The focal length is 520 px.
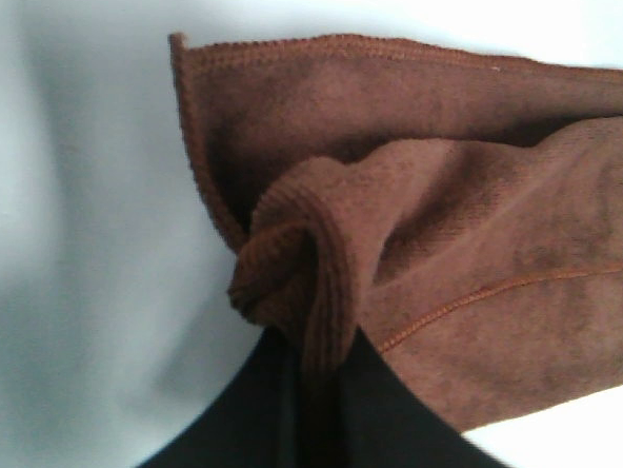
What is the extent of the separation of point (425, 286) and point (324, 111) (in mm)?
72

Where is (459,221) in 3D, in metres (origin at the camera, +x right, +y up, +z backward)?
(0.050, 0.004, -0.176)

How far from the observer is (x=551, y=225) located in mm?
209

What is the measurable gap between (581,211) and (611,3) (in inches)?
3.42

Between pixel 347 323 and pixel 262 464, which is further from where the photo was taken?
pixel 347 323

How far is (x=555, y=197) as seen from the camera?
0.673 ft

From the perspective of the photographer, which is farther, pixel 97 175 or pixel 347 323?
pixel 97 175

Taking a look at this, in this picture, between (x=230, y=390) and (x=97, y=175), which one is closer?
(x=230, y=390)

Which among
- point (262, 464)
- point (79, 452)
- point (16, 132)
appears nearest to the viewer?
point (262, 464)

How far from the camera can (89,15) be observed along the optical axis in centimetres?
13.7

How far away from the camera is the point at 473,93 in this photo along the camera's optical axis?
0.603ft

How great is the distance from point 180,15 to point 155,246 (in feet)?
0.22

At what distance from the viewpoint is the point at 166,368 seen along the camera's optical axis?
170mm

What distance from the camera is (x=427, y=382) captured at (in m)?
0.19

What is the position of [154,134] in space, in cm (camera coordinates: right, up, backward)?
(-4.6, 2.9, -15.2)

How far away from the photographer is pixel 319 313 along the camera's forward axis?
0.10 metres

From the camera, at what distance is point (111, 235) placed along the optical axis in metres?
0.15

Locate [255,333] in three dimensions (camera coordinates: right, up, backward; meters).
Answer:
(-0.019, -0.034, -0.180)

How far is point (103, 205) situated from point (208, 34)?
59 millimetres

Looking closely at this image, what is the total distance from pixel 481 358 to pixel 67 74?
17.0 cm

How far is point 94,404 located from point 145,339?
0.079 feet

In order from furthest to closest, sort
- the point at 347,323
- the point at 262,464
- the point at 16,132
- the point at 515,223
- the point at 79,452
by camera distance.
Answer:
the point at 515,223 > the point at 79,452 > the point at 16,132 > the point at 347,323 > the point at 262,464

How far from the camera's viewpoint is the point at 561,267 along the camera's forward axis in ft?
0.71
